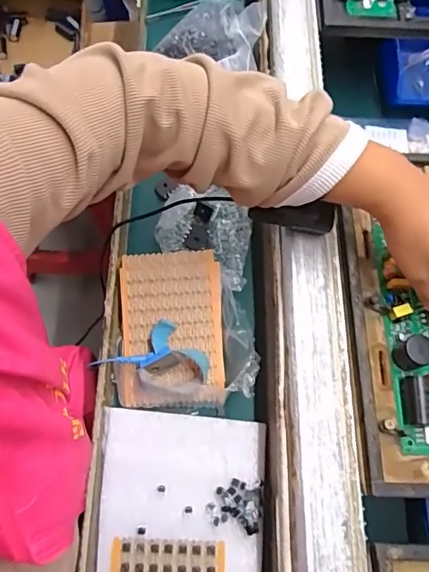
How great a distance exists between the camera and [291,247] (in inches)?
16.89

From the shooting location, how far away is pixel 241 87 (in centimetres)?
33.8

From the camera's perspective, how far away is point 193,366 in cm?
44.5

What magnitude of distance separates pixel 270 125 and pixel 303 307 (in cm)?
15.0

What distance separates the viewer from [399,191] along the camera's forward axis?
1.154ft

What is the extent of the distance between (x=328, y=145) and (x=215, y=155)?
0.078 m

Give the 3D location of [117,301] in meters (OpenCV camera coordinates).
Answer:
(-0.093, 0.014, 0.465)

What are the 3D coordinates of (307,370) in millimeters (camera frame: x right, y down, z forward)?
(71, 65, 390)

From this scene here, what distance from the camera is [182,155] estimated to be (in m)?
0.342

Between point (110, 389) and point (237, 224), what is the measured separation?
0.204 meters

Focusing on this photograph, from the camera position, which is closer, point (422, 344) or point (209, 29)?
point (422, 344)

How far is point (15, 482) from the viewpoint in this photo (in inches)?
10.33

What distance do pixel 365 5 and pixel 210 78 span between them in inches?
13.61

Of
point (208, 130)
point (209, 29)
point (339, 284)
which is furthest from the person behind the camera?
point (209, 29)

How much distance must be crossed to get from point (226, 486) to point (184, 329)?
0.135m

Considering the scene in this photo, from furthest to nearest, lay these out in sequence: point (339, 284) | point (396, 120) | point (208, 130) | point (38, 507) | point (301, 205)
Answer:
point (396, 120) → point (339, 284) → point (301, 205) → point (208, 130) → point (38, 507)

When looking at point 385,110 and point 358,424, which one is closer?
point 358,424

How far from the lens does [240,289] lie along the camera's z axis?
0.479 meters

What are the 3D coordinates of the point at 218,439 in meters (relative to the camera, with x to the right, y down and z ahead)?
(0.002, 0.128, 0.421)

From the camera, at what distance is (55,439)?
306 millimetres

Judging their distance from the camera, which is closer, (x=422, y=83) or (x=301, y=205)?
(x=301, y=205)

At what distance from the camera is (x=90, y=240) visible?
1.108 m

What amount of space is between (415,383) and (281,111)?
22.7 cm
